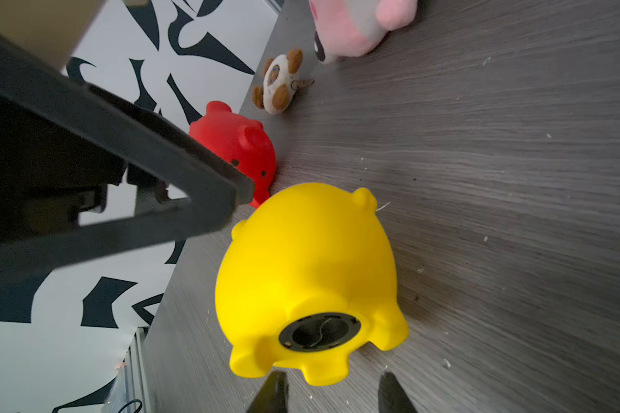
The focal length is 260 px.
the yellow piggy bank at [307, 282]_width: 95 mm
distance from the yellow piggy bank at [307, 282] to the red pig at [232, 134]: 236 mm
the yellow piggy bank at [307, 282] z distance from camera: 114 mm
